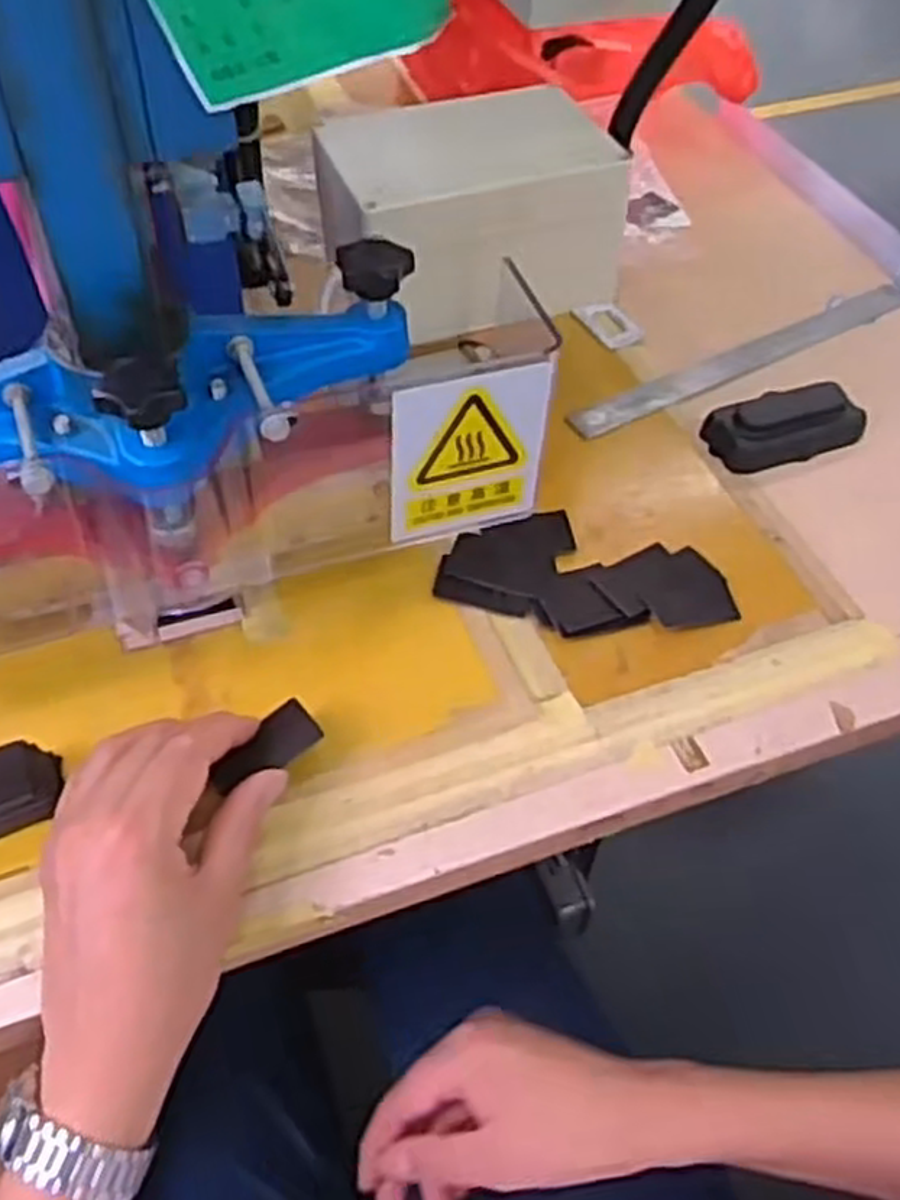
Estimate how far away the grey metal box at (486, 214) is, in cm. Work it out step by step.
Edge pixels: (320, 216), (625, 216)
Actual size ~ 18.0 cm
Apparent size = 625 - 320 = 305 px
Focal length ~ 1030 px
Distance = focal length * actual size / apparent size = 1030 * 18.0 / 305 = 60.8 cm
